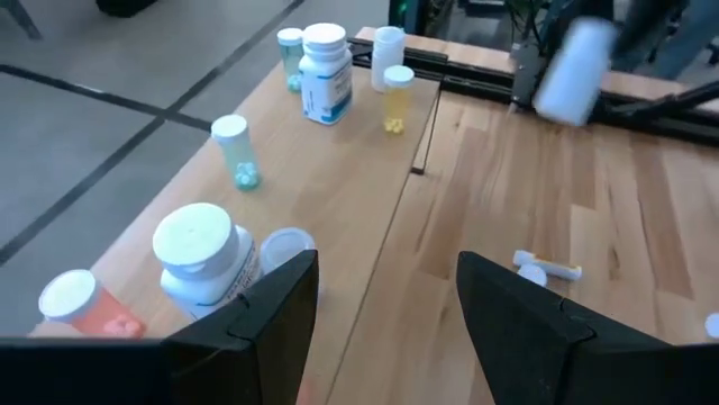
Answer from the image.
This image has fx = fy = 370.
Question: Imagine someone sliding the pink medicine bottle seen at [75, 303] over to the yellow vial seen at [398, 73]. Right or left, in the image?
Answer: right

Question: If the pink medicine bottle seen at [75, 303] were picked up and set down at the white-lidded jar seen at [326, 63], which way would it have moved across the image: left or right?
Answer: right

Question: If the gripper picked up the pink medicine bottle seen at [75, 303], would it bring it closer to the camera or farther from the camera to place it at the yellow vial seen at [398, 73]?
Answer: farther

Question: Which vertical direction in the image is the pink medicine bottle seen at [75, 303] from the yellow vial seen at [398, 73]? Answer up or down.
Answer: down

